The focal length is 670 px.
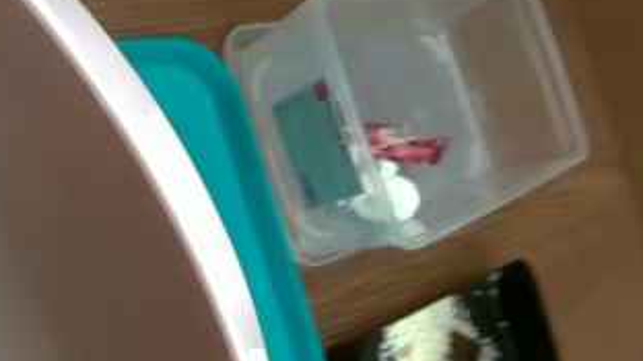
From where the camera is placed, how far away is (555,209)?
81.7cm

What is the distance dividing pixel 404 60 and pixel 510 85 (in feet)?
0.362

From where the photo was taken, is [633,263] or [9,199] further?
[633,263]

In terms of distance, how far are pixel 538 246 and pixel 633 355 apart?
23.7 centimetres

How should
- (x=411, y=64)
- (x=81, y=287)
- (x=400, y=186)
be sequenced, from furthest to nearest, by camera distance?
(x=411, y=64)
(x=400, y=186)
(x=81, y=287)

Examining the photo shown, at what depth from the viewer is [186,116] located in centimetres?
46.2

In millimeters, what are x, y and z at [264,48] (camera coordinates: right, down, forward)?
(-40, -91, 471)

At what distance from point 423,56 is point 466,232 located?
7.01 inches

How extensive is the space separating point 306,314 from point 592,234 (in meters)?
0.531

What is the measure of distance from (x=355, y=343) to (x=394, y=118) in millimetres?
222

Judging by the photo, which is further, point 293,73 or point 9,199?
point 293,73

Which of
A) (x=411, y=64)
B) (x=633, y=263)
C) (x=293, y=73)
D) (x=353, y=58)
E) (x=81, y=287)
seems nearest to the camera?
(x=81, y=287)

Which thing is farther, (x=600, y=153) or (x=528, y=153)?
(x=600, y=153)

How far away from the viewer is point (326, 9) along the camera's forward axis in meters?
0.472

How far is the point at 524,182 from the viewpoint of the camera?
58.5cm

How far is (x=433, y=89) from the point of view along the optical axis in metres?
0.678

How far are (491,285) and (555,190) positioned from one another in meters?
0.222

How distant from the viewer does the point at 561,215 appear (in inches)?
32.35

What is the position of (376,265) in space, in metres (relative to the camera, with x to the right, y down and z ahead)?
(0.045, 0.072, 0.564)

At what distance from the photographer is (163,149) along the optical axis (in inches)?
2.79

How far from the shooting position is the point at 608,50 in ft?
3.271

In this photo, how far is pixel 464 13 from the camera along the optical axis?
0.687m

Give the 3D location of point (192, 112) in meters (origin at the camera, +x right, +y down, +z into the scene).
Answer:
(-0.090, -0.047, 0.467)
